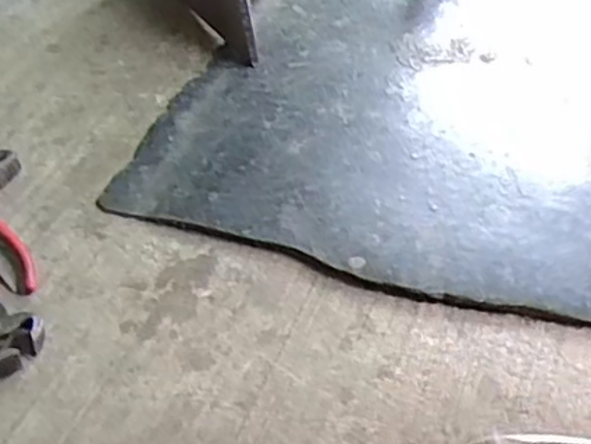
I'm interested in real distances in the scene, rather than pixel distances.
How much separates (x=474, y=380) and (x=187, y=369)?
0.685 feet

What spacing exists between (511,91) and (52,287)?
0.486 m

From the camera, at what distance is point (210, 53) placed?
0.808 meters

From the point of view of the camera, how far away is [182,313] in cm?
62.2

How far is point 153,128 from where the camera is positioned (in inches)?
29.16

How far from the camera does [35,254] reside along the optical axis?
641mm

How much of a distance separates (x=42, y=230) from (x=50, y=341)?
10.7 cm

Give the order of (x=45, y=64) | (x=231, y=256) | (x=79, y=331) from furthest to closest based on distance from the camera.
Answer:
(x=45, y=64), (x=231, y=256), (x=79, y=331)

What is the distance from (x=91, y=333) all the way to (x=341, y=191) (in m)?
0.242

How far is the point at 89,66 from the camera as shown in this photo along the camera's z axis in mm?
787

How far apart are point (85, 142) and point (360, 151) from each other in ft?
0.807

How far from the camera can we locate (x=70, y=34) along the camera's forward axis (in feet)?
2.646

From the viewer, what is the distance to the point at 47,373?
576mm

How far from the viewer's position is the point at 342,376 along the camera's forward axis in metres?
0.599

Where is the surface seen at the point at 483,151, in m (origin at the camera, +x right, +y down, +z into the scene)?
(0.176, -0.066, 0.755)

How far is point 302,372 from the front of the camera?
0.600m

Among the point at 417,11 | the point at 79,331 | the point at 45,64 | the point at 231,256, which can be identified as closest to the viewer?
the point at 79,331

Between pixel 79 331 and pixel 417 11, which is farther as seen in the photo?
pixel 417 11

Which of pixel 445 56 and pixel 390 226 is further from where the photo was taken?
pixel 445 56

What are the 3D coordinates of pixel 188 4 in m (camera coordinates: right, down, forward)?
(-0.110, -0.224, 0.834)

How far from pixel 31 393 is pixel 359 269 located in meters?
0.260

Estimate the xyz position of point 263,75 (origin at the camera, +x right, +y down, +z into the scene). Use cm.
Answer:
(-3.1, -14.2, 78.9)
